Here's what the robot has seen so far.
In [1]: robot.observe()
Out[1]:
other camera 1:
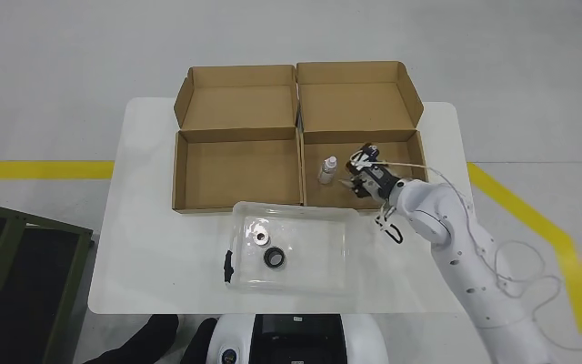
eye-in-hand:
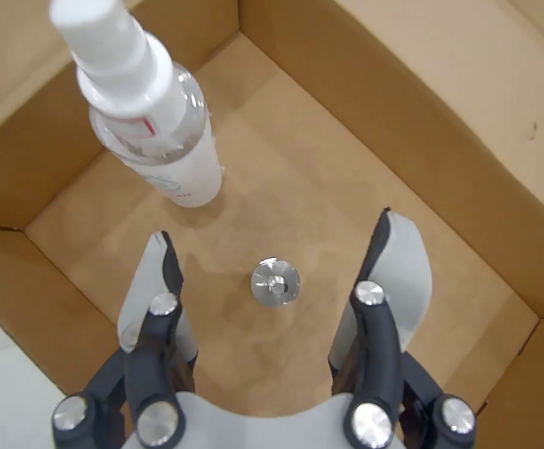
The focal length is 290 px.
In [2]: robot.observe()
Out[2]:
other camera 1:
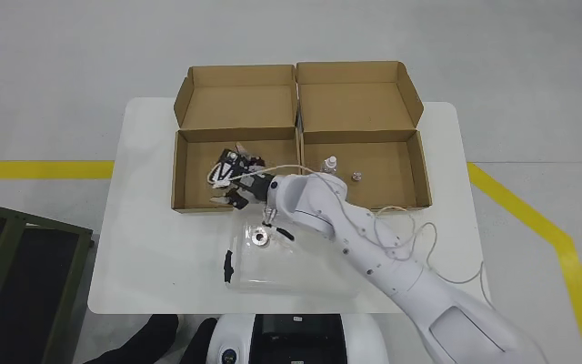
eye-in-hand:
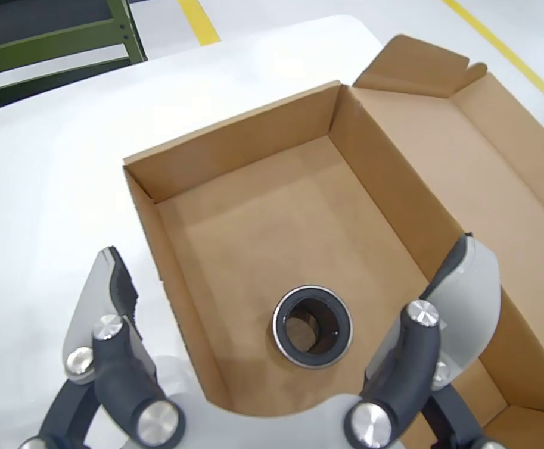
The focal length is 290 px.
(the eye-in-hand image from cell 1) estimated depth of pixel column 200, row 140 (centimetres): 10.6
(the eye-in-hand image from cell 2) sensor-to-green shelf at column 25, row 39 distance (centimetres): 59.1
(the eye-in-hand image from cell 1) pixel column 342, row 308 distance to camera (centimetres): 18.7
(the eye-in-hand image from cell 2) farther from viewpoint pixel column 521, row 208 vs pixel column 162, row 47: pixel column 162, row 47
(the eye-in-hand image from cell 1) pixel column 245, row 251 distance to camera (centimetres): 18.7
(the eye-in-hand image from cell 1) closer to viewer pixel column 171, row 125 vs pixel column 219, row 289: pixel column 171, row 125
